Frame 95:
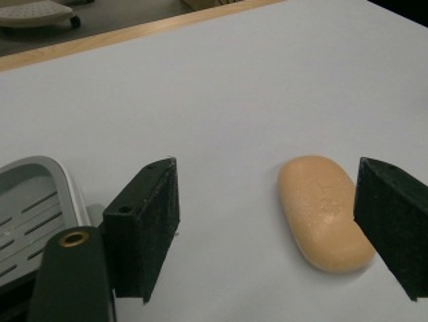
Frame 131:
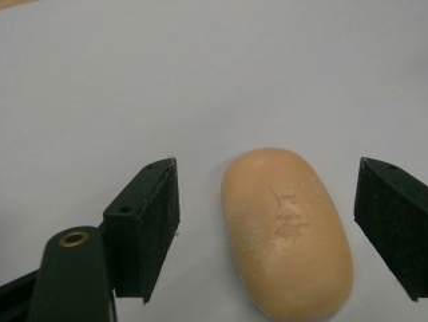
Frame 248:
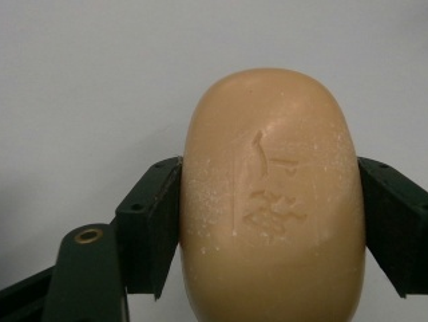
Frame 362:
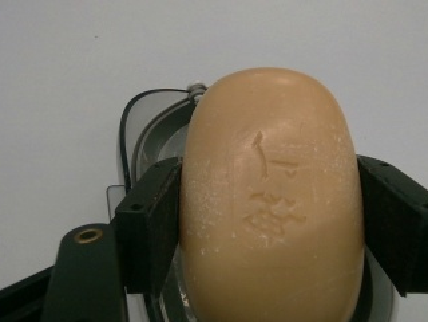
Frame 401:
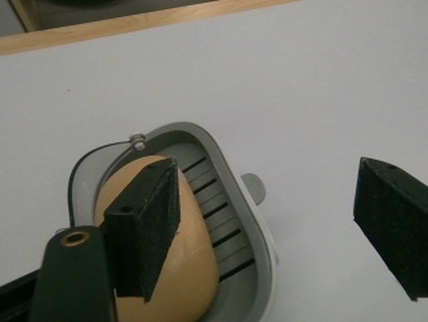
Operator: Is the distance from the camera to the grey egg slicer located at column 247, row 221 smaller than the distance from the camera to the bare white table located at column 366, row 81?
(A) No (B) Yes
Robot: B
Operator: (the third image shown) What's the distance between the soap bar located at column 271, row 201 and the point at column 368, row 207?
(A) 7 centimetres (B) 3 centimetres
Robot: B
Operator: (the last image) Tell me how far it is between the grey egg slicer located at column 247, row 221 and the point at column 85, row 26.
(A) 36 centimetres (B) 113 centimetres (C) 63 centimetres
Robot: A
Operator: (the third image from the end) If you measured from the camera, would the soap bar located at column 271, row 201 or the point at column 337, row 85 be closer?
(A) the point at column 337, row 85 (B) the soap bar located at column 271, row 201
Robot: B
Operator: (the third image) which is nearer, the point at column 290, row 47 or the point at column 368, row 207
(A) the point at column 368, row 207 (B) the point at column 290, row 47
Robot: A
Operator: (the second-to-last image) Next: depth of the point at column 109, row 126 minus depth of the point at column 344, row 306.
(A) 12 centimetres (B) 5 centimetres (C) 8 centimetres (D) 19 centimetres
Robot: A
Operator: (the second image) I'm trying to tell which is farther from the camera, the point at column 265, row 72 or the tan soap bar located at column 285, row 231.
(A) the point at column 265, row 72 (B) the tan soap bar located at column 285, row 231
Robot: A
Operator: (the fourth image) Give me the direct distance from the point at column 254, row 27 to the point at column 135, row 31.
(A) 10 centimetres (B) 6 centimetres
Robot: A
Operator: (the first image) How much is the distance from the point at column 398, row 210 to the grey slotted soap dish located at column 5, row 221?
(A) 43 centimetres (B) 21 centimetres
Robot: B
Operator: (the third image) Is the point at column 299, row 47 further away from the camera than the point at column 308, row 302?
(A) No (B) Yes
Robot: B
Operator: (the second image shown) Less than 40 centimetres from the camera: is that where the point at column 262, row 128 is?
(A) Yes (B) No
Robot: A
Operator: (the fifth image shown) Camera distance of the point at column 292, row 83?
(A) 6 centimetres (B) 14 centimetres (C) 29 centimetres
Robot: C
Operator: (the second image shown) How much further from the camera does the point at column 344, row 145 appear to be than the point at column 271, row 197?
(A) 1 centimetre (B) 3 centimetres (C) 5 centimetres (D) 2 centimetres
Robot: C
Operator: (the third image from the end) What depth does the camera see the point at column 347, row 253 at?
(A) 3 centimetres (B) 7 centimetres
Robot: B
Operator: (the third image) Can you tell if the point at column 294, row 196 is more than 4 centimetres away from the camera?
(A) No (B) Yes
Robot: B
